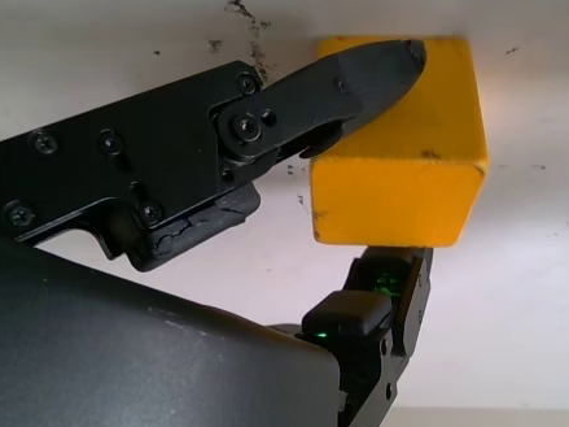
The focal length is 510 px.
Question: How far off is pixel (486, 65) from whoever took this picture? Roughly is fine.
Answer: 161 mm

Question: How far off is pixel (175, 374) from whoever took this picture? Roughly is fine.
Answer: 67 mm

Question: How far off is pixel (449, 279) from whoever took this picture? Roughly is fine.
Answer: 301 mm

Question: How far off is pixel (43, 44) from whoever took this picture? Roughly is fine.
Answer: 169 mm

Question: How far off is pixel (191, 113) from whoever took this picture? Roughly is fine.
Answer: 90 mm

